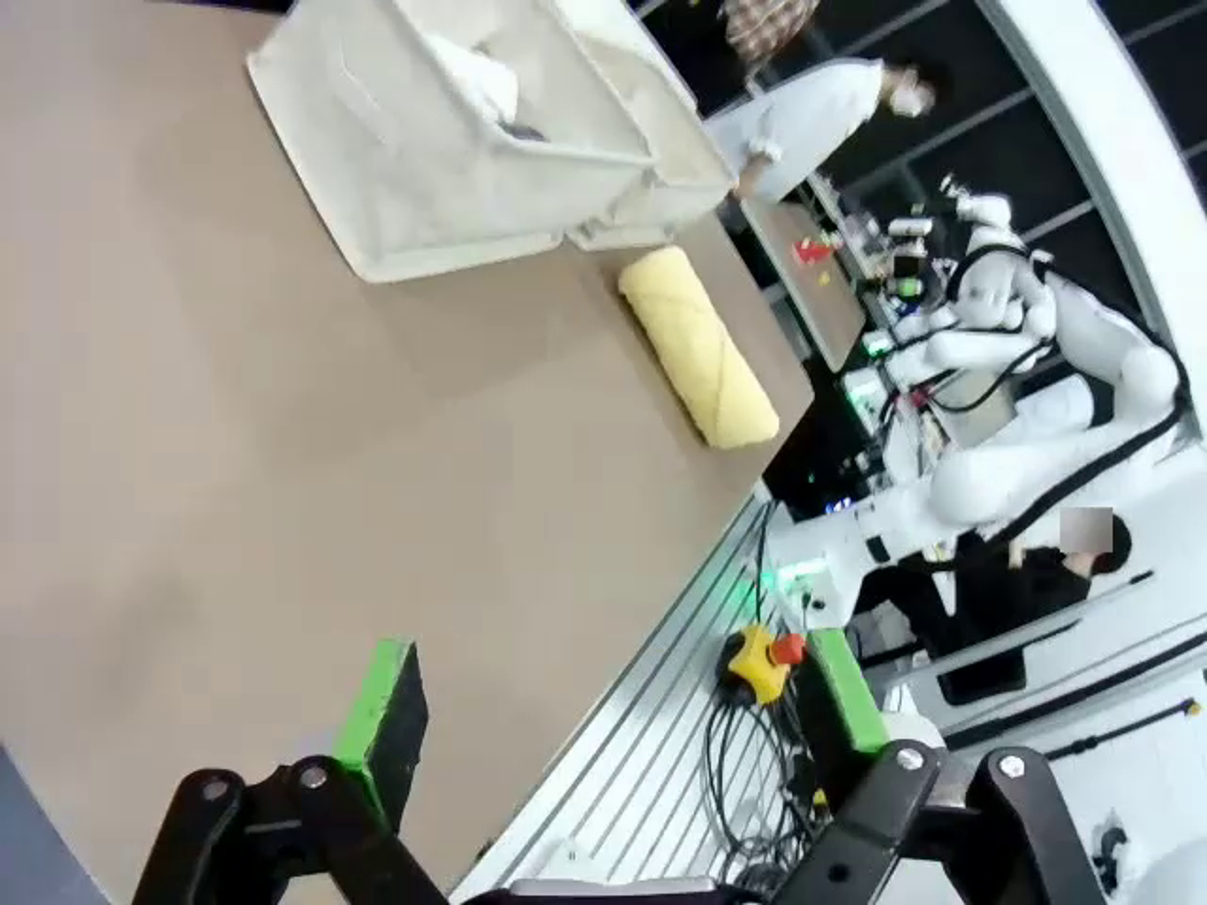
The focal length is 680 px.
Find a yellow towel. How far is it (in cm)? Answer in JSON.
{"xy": [698, 349], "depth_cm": 67.8}
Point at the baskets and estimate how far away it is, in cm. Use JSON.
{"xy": [425, 170], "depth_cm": 37.5}
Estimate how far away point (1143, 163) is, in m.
2.842
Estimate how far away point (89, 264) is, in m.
0.266
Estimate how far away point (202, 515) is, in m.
0.277
